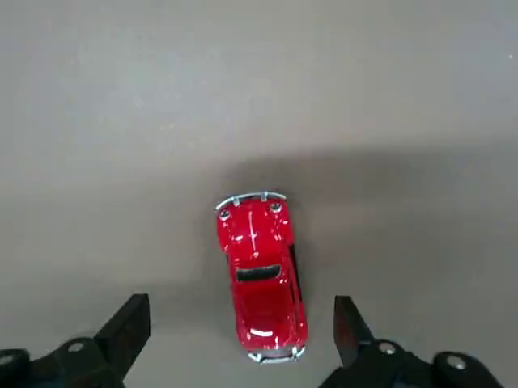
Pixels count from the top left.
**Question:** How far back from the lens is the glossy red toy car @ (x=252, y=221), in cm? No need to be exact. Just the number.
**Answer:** 19

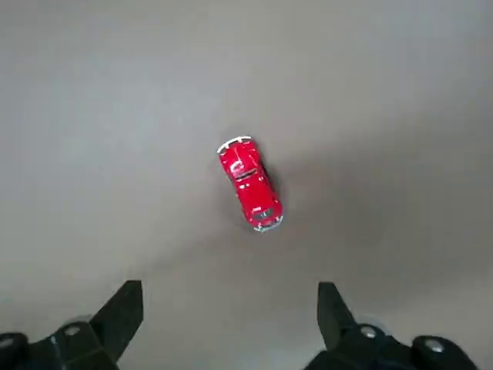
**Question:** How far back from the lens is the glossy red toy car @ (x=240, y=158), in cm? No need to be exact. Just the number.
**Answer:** 35

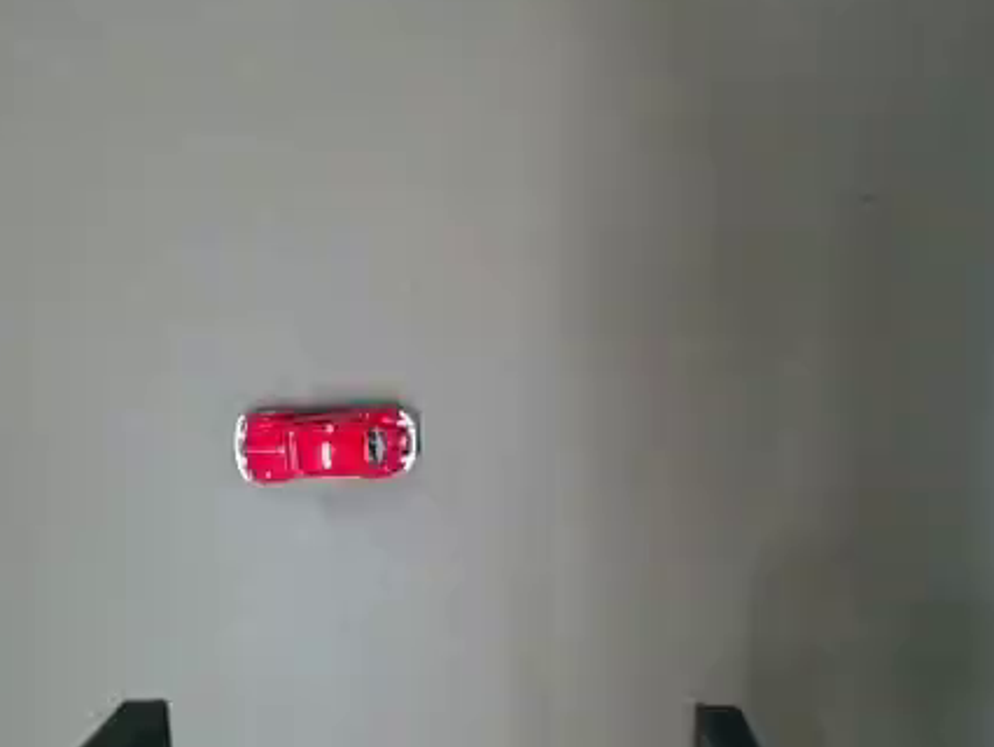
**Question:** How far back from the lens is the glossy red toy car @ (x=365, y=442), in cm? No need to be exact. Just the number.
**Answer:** 58

